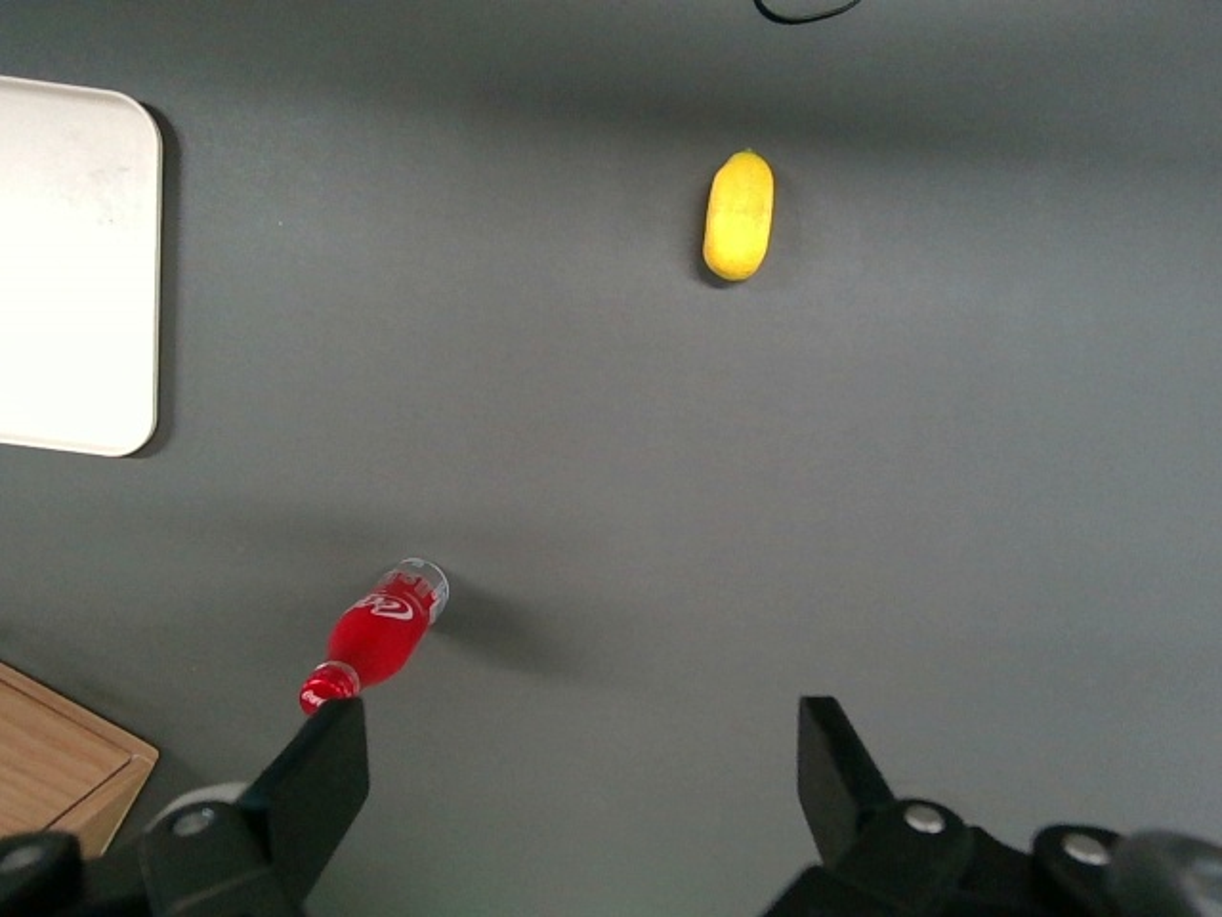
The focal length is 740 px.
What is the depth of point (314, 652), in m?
0.607
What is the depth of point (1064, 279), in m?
0.561
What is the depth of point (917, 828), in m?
0.093
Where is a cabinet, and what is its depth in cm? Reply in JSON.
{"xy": [56, 767], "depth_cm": 55.3}
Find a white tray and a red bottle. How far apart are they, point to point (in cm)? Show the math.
White tray: at (67, 266), depth ≈ 55.4 cm
Red bottle: at (377, 637), depth ≈ 46.8 cm
Difference in the image plane ≈ 37.2 cm
Depth difference = 55.4 - 46.8 = 8.6 cm
Distance = √(difference in the image plane² + depth difference²) = √(37.2² + 8.6²) = 38.2 cm
